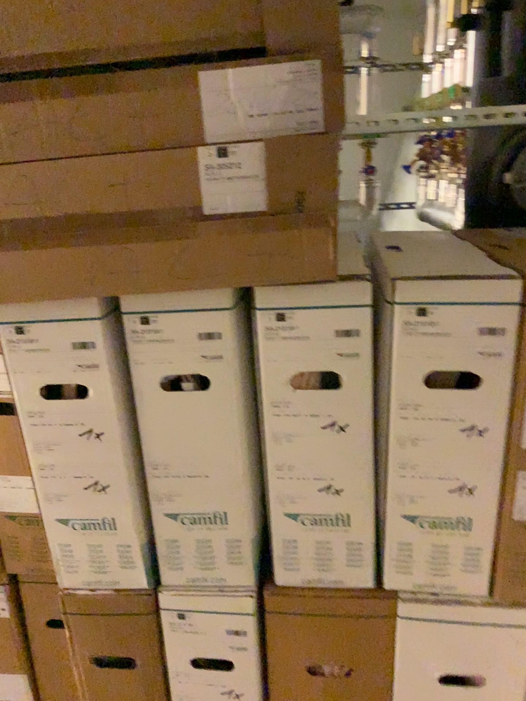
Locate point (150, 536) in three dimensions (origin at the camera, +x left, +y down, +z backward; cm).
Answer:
(22, 39, -116)

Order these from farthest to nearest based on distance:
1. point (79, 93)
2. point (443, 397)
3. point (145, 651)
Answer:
point (145, 651), point (443, 397), point (79, 93)

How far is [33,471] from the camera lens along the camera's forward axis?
3.73 feet

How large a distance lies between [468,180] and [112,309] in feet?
3.79

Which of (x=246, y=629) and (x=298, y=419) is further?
(x=246, y=629)

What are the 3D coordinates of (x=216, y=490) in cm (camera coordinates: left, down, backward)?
(9, 28, -111)

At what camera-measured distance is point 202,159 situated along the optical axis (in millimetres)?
864

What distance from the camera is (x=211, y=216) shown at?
88cm

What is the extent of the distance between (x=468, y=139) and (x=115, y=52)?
1148 mm

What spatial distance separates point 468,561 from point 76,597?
2.56 ft

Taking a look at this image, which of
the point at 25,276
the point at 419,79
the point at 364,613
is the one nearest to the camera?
the point at 25,276

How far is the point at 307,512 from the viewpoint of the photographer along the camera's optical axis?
1.11 metres

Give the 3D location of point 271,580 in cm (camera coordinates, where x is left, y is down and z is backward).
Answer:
(-2, 49, -120)

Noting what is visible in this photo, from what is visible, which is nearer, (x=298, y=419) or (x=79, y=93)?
(x=79, y=93)

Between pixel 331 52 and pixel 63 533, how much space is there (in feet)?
3.28

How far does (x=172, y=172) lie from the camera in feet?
2.86

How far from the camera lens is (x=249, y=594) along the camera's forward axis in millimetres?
1161

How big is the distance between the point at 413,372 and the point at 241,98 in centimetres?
52

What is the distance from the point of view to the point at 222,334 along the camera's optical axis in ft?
3.31

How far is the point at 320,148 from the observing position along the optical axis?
846 millimetres

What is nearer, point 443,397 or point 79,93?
point 79,93

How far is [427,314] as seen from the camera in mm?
971

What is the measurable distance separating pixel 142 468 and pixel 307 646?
19.4 inches
